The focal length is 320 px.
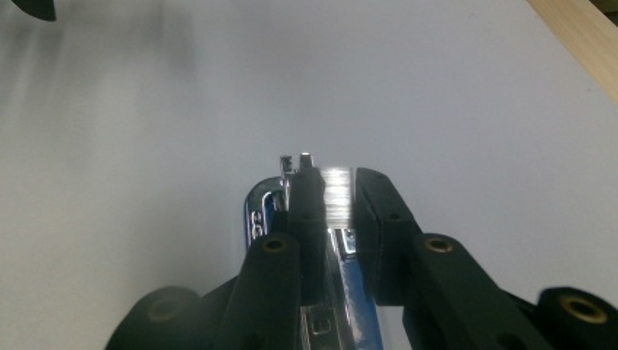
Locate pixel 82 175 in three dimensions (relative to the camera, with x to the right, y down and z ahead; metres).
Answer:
(-0.134, 0.001, 0.186)

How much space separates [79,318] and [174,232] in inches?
2.15

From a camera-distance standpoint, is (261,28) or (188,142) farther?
(261,28)

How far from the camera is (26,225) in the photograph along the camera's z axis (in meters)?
0.169

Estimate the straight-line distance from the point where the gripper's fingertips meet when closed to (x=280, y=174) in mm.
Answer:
80

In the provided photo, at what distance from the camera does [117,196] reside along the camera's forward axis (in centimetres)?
17.9

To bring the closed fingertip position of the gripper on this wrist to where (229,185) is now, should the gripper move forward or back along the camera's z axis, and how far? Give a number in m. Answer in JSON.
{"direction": "forward", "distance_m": 0.071}

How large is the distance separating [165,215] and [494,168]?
19.5cm

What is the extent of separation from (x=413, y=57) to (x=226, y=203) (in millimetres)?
179

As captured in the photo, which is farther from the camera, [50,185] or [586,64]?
[586,64]

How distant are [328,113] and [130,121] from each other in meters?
0.131

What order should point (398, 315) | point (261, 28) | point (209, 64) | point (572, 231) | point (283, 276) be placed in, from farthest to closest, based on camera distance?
point (261, 28), point (209, 64), point (572, 231), point (398, 315), point (283, 276)

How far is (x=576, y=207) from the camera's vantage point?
0.586ft

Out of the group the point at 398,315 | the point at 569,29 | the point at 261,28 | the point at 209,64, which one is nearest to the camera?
the point at 398,315

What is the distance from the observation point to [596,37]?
0.297 metres

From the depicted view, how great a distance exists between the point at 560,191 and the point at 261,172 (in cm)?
17.6

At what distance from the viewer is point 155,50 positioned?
0.246 meters

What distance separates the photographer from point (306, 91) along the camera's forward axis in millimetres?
225

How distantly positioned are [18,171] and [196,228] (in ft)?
0.385

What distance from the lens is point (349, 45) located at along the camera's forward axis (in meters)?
0.252

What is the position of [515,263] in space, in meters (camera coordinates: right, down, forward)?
(0.106, 0.046, 0.162)

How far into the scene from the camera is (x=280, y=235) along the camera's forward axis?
0.243ft

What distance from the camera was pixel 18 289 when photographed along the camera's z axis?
152mm

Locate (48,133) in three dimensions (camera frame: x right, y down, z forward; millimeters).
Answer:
(-167, -26, 202)

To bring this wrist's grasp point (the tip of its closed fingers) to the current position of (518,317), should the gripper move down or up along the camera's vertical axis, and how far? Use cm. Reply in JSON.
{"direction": "down", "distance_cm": 1.6}

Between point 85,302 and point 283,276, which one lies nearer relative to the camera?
point 283,276

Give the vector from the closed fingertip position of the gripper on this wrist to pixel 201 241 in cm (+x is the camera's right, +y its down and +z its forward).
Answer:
(-6.5, 2.8, 5.3)
